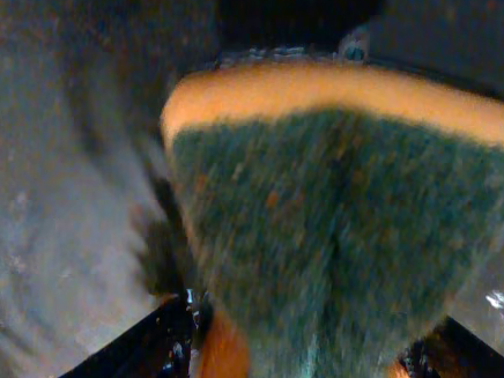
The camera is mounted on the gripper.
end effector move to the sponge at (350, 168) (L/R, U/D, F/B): right: 0.8cm, then up: 5.3cm, then back: 2.6cm
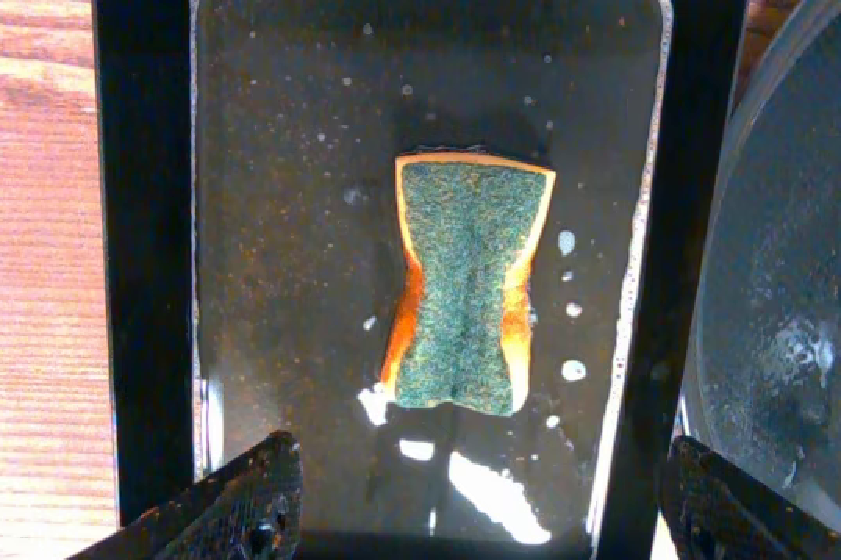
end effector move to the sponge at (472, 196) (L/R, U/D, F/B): left: 0.2cm, then up: 2.5cm, then forward: 9.0cm
